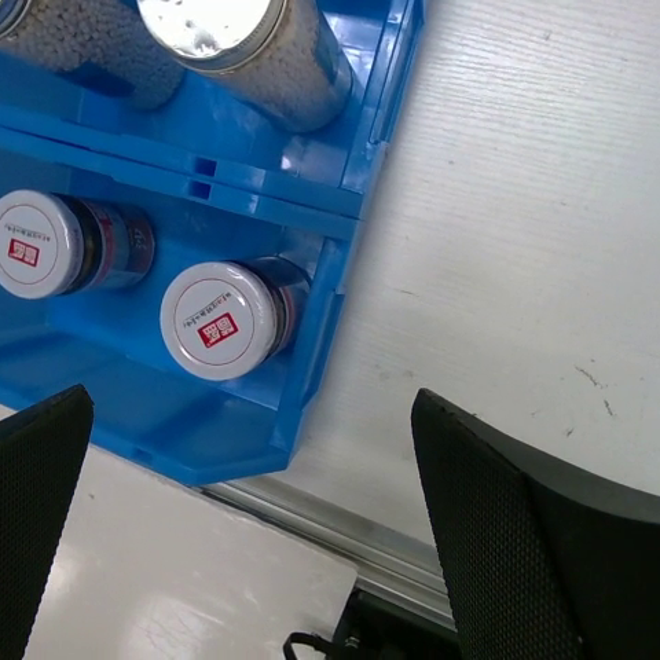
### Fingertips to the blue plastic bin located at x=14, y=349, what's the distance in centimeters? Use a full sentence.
The gap between the jaw tips and the blue plastic bin located at x=14, y=349 is about 27.3 cm.

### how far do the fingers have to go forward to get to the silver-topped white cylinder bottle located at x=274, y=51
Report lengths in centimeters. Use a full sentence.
Along where the gripper points, the separation between its tips and the silver-topped white cylinder bottle located at x=274, y=51 is 14.1 cm.

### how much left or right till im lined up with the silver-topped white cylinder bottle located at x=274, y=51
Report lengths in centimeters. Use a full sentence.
Lining my fingers up with the silver-topped white cylinder bottle located at x=274, y=51 takes a sideways move of 0.6 cm right.

